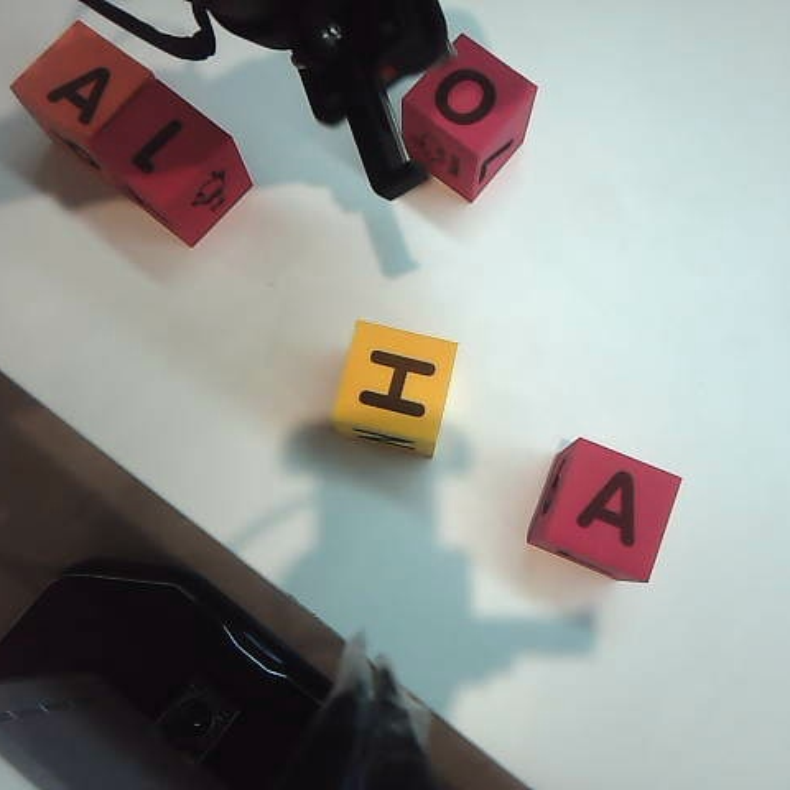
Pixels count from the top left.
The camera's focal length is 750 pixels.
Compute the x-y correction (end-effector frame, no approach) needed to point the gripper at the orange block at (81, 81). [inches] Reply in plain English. To line the gripper up with the orange block at (81, 81), it should move 7.1 inches to the left and 0.6 inches up.
